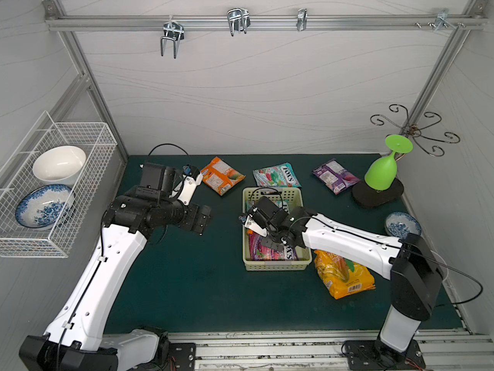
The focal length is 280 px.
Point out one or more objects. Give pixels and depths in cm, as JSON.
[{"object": "black metal cup stand", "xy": [409, 131], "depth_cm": 88.0}, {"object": "purple candy bag", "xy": [335, 176], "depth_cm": 115.0}, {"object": "mint blossom candy bag front-up", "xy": [284, 175], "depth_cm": 115.3}, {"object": "metal hook", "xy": [442, 19], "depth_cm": 79.3}, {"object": "aluminium top rail", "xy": [52, 20], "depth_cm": 78.0}, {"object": "white bowl", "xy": [62, 162], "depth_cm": 73.4}]
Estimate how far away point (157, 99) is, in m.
1.03
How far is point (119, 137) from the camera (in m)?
1.16
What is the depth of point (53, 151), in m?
0.72
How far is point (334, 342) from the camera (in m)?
0.79
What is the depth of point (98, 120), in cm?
107.8
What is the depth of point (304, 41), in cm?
90.2
